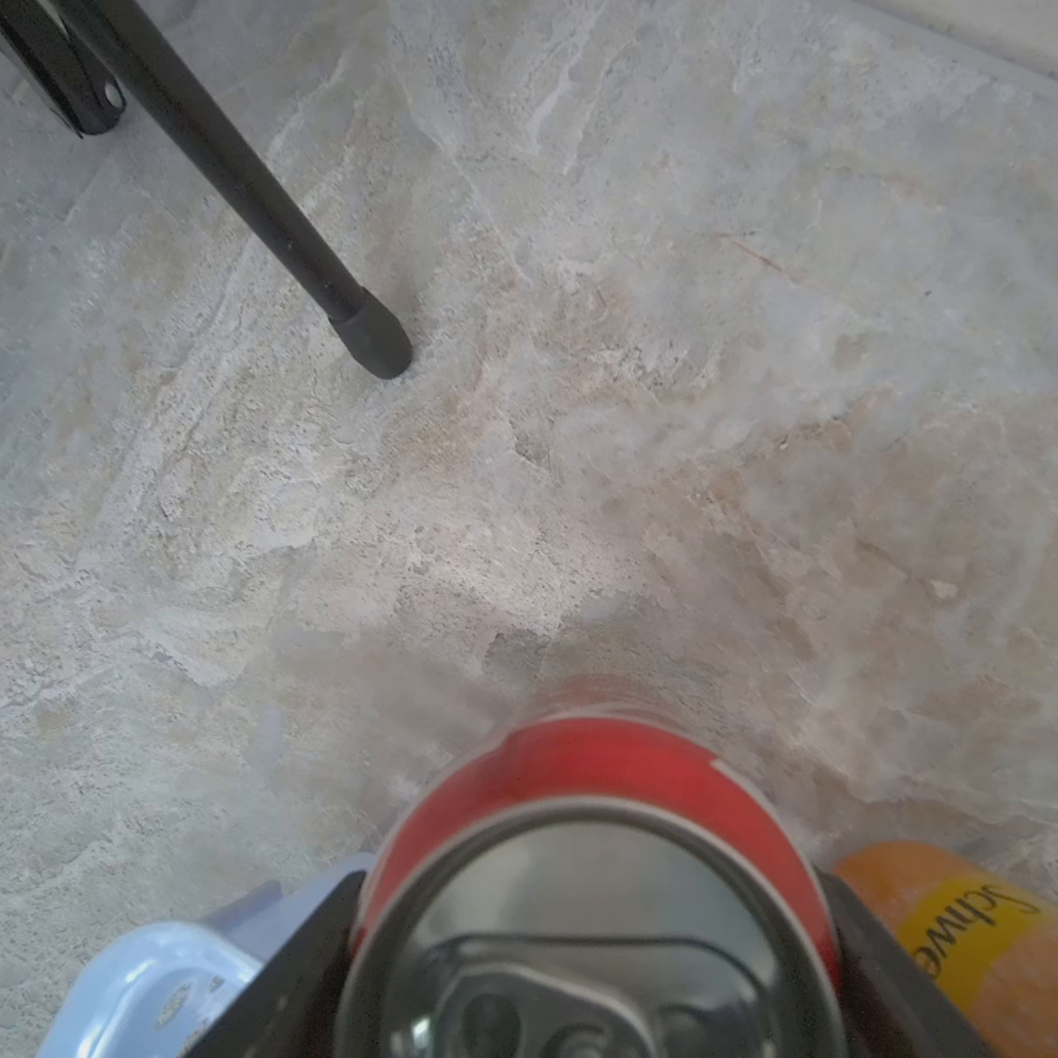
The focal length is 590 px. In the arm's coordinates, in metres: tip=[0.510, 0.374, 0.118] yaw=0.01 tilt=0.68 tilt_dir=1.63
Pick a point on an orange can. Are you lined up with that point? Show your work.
Orange can: pixel (1055, 989)
Going straight down, the gripper lands at: (601, 802)
Offset right in the image ≈ 0.081 m
Offset up in the image ≈ -0.016 m
Image right, in the arm's axes = (cos(yaw), sin(yaw)) = (cos(0.01), sin(0.01)) = (1.000, 0.010)
Image up, in the arm's axes = (-sin(yaw), cos(yaw)) = (-0.010, 1.000)
Move = offset right · image right + offset up · image up = 0.081 · (1.000, 0.010) + (-0.016) · (-0.010, 1.000) = (0.081, -0.015) m
Target = tip + move = (0.510, 0.374) + (0.081, -0.015) = (0.591, 0.359) m
Distance to move = √(0.081² + (-0.015)²) = 0.082 m
Lined up (within 0.02 m)? 0.082 ≥ 0.02, so no
